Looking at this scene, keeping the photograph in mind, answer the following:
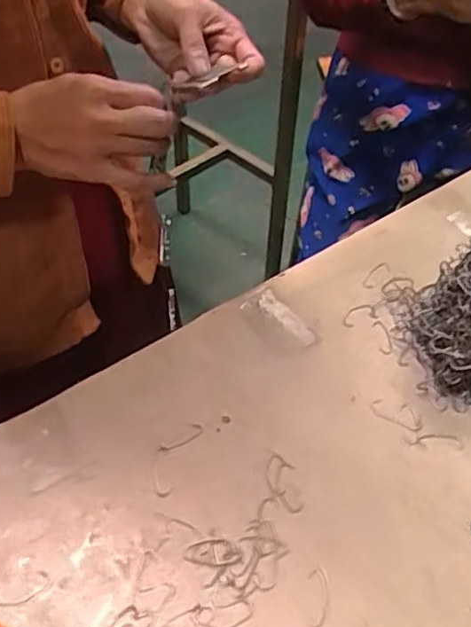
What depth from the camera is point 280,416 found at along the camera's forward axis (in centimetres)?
55.4

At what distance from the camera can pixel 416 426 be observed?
1.821 feet

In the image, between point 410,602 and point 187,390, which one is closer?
point 410,602

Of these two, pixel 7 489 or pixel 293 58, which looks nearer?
pixel 7 489

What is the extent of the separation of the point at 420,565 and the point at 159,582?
0.186 meters

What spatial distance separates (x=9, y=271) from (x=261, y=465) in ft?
0.910

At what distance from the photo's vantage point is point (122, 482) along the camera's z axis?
511mm

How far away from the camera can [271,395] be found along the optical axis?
1.864ft

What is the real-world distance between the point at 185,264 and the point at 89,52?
4.840 ft

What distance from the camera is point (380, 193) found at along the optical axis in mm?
1106

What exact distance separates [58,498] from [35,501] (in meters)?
0.018

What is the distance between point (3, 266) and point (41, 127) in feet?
0.550

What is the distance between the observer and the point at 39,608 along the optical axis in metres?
0.446

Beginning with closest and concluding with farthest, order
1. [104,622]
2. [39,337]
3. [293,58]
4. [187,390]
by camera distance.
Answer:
[104,622]
[187,390]
[39,337]
[293,58]

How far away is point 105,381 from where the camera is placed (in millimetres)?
575

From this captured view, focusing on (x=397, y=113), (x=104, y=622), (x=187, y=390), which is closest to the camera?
(x=104, y=622)

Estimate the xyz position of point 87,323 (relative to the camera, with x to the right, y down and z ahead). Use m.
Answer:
(-0.151, 0.009, 0.650)

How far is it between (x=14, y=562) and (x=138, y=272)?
31.8cm

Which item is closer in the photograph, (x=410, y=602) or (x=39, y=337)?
(x=410, y=602)

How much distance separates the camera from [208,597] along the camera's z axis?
45.7cm

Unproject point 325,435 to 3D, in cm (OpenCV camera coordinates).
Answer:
(7.4, 10.1, 54.3)

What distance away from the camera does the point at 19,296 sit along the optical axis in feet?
1.933

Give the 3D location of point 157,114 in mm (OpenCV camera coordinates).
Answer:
(-55, -139, 435)
